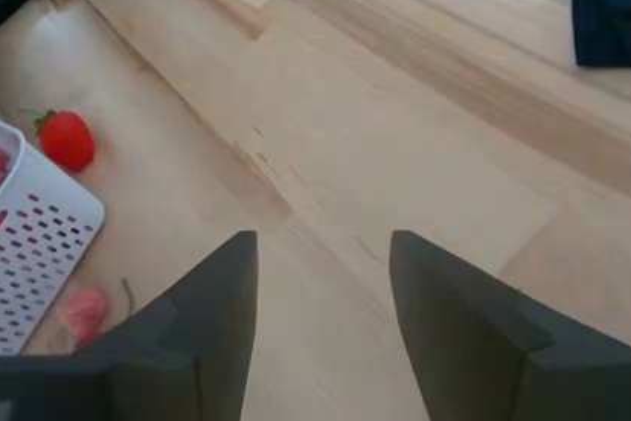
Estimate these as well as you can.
The side-to-side move that centers the gripper on the basket at (31, 250) is 17.1 cm left.
The side-to-side move that centers the gripper on the red fruit at (67, 138) is 17.9 cm left.
The forward offset of the red fruit at (67, 138) from the gripper's fingertips along the gripper's axis is 26.7 cm.
Along the tool axis, the basket at (31, 250) sits beyond the tool tip by 17.5 cm.
